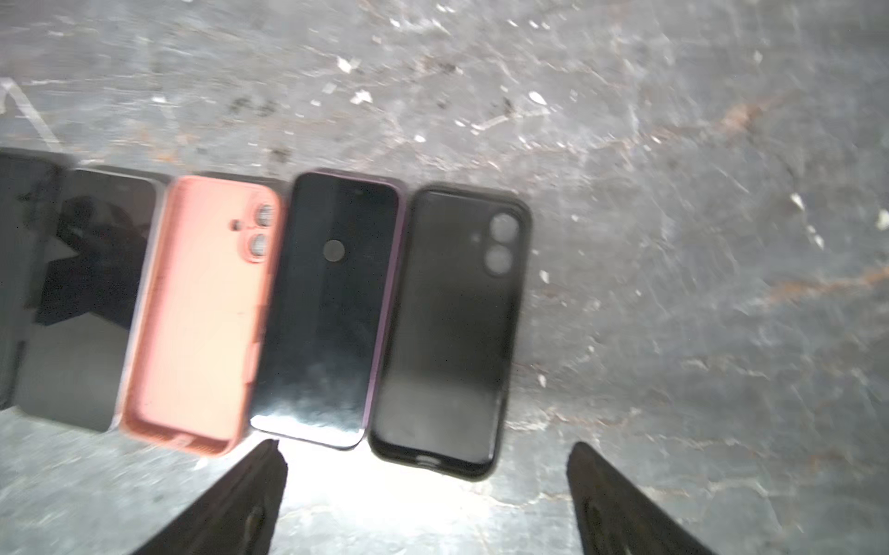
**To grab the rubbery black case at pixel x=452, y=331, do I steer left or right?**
right

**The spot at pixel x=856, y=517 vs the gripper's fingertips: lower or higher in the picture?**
lower

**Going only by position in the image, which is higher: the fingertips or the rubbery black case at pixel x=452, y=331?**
the rubbery black case at pixel x=452, y=331

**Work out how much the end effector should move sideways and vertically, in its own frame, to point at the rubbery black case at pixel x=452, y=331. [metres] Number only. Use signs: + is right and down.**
(0.013, 0.021)

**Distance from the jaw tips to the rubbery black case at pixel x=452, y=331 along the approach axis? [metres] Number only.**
0.090

